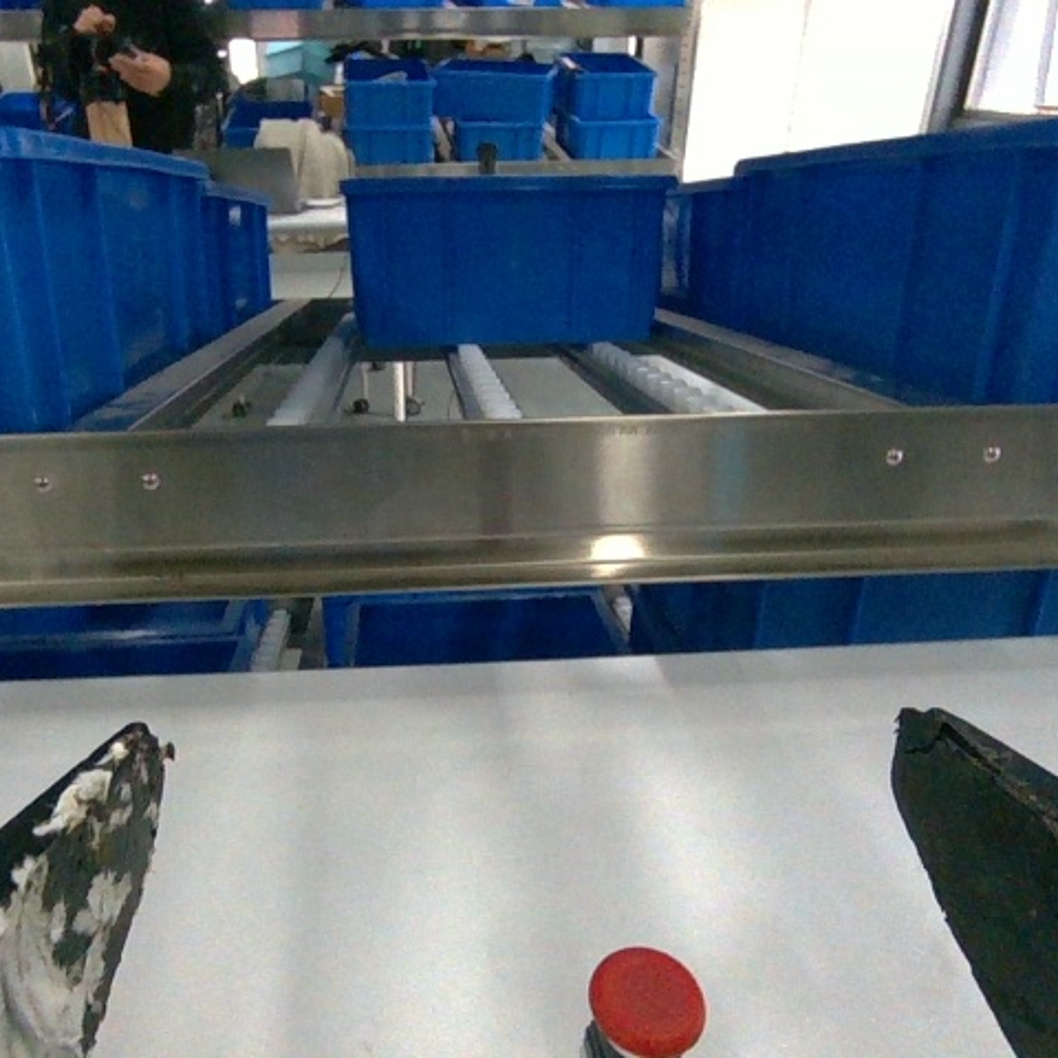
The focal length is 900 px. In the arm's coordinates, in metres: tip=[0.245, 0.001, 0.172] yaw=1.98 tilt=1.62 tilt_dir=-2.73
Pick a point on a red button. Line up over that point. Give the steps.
Red button: pixel (642, 1003)
Spot straight below the gripper: below the picture
Offset right in the picture: about 0.052 m
Offset up in the picture: about 0.107 m
Picture right, in the arm's axes = (cos(yaw), sin(yaw)) = (cos(1.98), sin(1.98)) = (-0.398, 0.917)
Picture up, in the arm's axes = (-sin(yaw), cos(yaw)) = (-0.917, -0.398)
Move = offset right * picture right + offset up * picture up = 0.052 * (-0.398, 0.917) + 0.107 * (-0.917, -0.398) = (-0.119, 0.005) m
New position = tip + move = (0.245, 0.001) + (-0.119, 0.005) = (0.126, 0.006) m
Length of the move = sqrt((-0.119)^2 + 0.005^2) = 0.119 m
Lined up before moving (within 0.02 m)? 0.119 >= 0.02, so no
